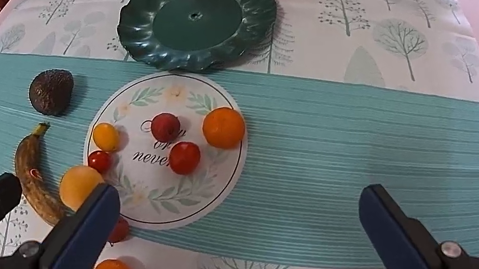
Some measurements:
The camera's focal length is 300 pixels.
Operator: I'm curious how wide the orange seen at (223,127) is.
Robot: 4.6 centimeters
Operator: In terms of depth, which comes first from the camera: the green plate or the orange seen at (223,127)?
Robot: the orange
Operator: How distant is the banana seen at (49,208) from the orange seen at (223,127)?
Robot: 22.3 centimeters
